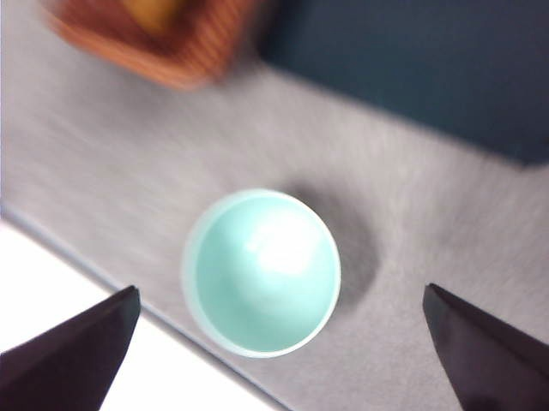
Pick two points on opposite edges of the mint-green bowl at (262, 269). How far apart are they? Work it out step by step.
Actual size: about 11.9 cm
Edge pixels: (261, 189), (261, 357)
Apparent size = 357 - 189 = 168 px
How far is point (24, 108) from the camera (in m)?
0.452
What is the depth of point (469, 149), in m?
0.304
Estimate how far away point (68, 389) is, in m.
0.089
